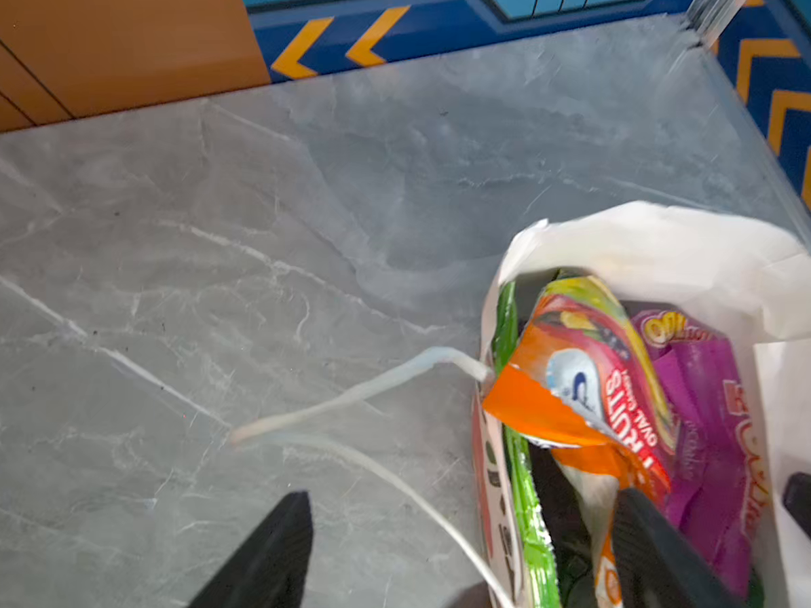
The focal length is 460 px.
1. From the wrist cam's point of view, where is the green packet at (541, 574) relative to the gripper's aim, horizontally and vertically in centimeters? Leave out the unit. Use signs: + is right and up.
(3.3, -10.2)
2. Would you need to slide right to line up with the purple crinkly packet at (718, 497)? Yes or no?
yes
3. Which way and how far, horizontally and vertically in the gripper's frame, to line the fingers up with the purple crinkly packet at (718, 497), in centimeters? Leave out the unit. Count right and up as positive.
(13.5, -12.5)
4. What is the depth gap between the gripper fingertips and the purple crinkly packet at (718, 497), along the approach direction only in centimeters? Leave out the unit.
9.7
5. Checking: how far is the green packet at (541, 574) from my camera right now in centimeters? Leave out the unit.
18.4
